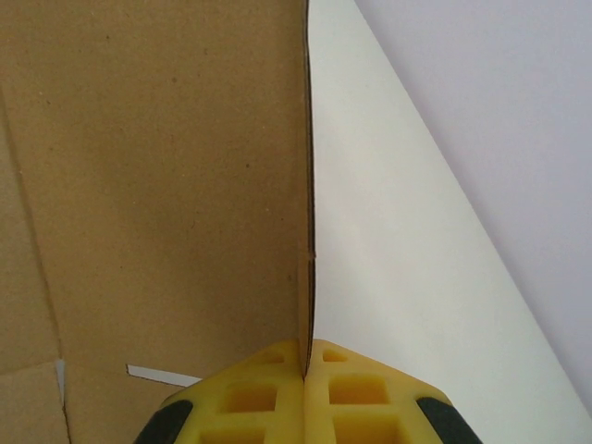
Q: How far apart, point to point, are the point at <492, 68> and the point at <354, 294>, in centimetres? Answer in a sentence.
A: A straight line from the point at <492, 68> to the point at <354, 294> would be 30.4 centimetres long.
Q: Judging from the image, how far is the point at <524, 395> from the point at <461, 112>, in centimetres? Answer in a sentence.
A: The distance of the point at <524, 395> from the point at <461, 112> is about 34.3 centimetres.
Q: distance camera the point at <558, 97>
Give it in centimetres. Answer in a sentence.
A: The point at <558, 97> has a depth from the camera of 37.4 centimetres.
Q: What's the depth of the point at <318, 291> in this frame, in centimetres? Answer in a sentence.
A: The range from the camera to the point at <318, 291> is 26.6 centimetres.
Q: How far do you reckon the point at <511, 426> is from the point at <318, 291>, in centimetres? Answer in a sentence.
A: The direct distance between the point at <511, 426> and the point at <318, 291> works out to 29.2 centimetres.
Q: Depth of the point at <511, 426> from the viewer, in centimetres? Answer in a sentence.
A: By my estimate, the point at <511, 426> is 37.9 centimetres from the camera.
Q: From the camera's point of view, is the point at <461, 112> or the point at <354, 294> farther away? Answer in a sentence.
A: Between the point at <354, 294> and the point at <461, 112>, the one lying at greater depth is the point at <461, 112>.
